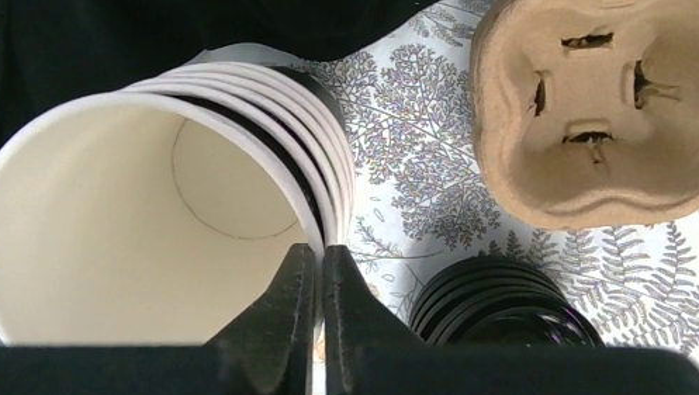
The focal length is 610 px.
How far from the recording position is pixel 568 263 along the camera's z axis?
13.58 inches

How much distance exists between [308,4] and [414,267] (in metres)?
0.16

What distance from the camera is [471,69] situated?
256mm

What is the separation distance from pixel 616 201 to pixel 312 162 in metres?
0.14

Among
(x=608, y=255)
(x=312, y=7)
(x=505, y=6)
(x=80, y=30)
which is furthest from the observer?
(x=608, y=255)

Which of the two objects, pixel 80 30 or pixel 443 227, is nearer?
pixel 80 30

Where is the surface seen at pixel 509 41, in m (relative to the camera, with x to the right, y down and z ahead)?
(0.065, -0.064, 0.245)

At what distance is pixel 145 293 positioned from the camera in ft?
0.65

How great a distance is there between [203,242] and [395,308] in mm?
164

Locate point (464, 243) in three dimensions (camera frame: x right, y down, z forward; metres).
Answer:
(0.065, 0.026, 0.347)

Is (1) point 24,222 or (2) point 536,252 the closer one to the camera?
(1) point 24,222

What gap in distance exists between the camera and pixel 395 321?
95 mm

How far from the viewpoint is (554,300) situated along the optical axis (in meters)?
0.29

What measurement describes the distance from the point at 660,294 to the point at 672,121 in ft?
0.41

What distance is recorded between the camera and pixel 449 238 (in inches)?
13.65

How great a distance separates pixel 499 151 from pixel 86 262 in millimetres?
164

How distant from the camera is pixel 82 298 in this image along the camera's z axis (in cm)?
17.8

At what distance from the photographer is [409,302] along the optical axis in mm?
362

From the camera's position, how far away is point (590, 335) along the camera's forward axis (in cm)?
28.6

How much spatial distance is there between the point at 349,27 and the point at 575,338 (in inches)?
7.04

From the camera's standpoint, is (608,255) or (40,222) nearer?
(40,222)

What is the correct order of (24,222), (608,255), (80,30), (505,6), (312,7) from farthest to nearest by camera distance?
1. (608,255)
2. (80,30)
3. (312,7)
4. (505,6)
5. (24,222)

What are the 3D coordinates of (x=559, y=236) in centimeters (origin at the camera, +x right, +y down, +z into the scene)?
(11.6, 2.2, 34.1)
